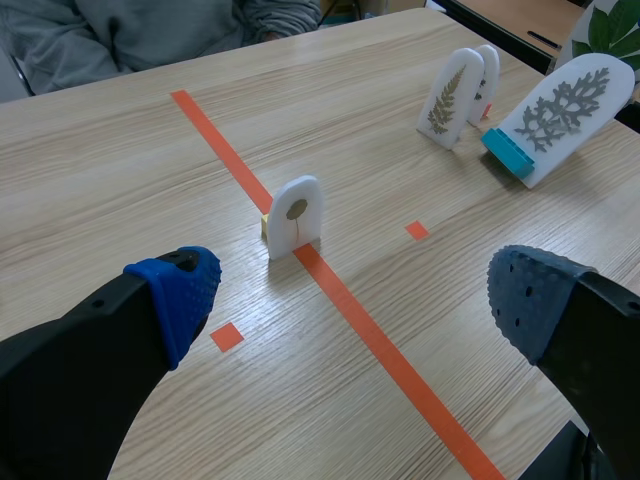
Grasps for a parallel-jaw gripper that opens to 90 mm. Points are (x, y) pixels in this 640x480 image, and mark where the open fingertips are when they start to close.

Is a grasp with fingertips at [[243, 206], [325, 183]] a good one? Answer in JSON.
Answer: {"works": false, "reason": "slips"}

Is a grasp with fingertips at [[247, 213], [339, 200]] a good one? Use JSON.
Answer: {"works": true}

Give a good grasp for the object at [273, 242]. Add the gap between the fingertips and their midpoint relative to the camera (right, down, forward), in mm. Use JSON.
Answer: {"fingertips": [[261, 226], [326, 193]], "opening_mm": 68, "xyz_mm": [-24, -34, 335]}

